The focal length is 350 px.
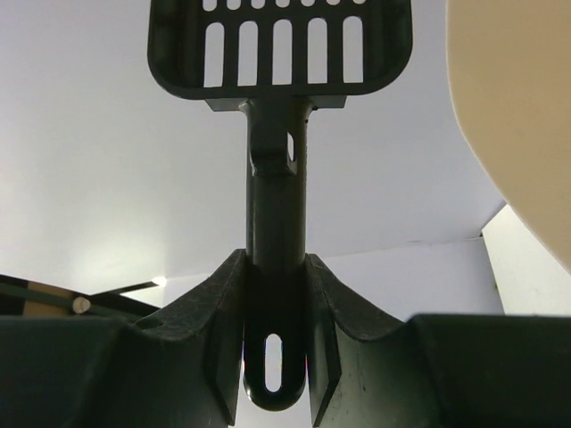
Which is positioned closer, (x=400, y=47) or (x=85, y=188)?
(x=400, y=47)

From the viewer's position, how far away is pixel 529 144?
16.2 cm

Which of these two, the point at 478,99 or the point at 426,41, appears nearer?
the point at 478,99

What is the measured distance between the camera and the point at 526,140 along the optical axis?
16.4cm

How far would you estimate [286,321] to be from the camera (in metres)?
0.124

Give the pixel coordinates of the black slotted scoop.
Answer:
(278, 53)

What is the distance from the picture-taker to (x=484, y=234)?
0.899 m

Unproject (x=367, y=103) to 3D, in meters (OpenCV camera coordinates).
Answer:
(0.102, -0.134, 0.429)

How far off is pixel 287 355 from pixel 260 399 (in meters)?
0.018

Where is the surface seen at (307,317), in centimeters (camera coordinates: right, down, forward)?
(0.8, 3.5, 11.8)

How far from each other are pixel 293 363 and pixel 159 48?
0.127 meters

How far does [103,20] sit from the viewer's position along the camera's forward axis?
307 mm

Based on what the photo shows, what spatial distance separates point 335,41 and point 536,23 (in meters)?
0.122

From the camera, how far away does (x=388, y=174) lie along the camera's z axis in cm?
60.3

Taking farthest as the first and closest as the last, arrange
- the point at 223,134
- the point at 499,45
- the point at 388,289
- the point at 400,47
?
the point at 388,289, the point at 223,134, the point at 499,45, the point at 400,47

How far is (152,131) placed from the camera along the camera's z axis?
454 millimetres

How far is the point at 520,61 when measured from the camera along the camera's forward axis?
0.601ft

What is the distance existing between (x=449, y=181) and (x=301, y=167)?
23.62 inches
